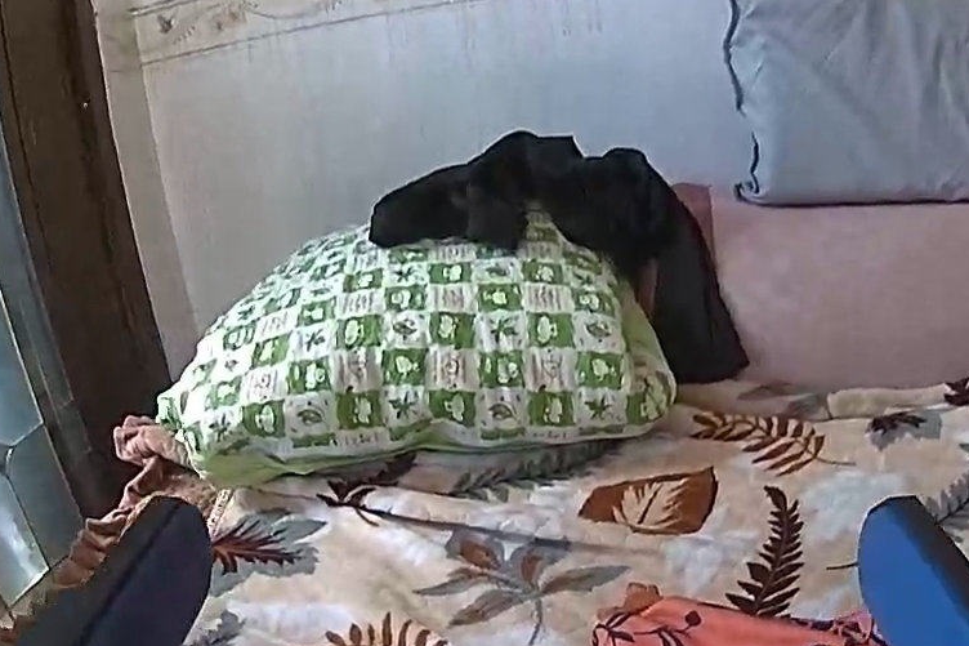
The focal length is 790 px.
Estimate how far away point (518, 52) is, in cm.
110.8
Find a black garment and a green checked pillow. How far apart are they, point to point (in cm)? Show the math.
Black garment: pixel (607, 203), depth ~ 89.8 cm
Green checked pillow: pixel (364, 355), depth ~ 75.7 cm
Offset in the image plane ~ 29.7 cm
Depth offset = 89.8 - 75.7 = 14.1 cm
Straight-line distance = sqrt(offset in the image plane**2 + depth offset**2) = sqrt(29.7**2 + 14.1**2) = 32.9 cm
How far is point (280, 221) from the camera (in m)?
1.275
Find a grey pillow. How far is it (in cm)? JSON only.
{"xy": [901, 63], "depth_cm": 89.3}
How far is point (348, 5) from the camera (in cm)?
113.3
